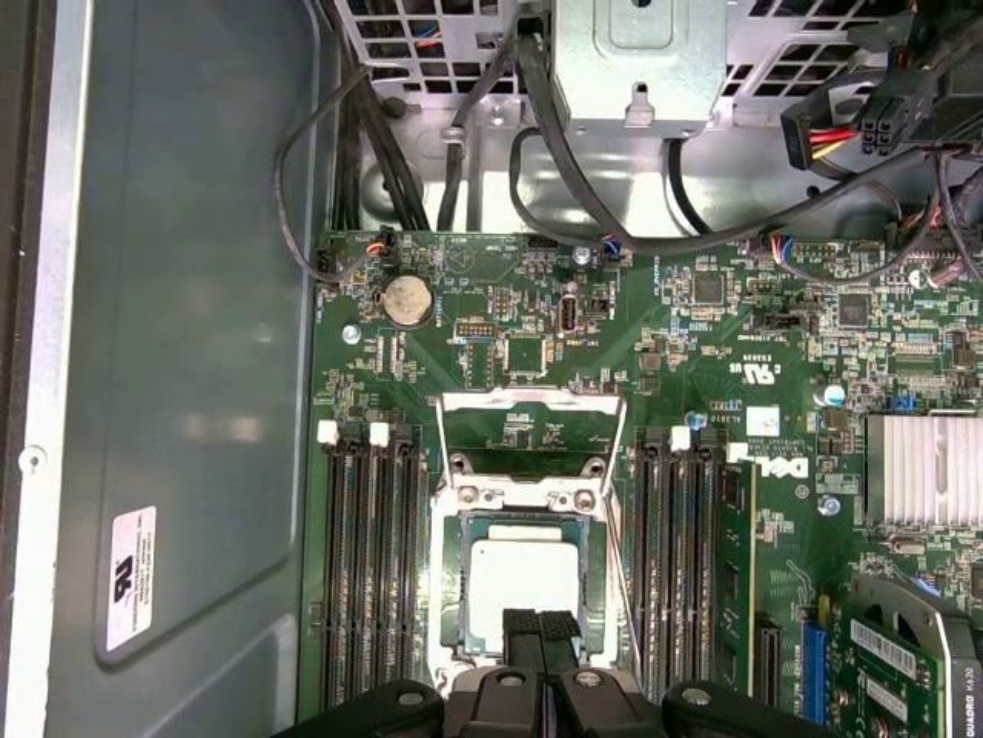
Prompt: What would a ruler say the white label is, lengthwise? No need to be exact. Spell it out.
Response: thirty-one millimetres

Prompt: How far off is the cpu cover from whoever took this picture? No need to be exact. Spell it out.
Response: two hundred forty-six millimetres

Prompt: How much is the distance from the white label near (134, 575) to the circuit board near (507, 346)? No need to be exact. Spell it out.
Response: one hundred fifty-three millimetres

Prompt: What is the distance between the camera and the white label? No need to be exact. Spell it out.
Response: one hundred forty-three millimetres

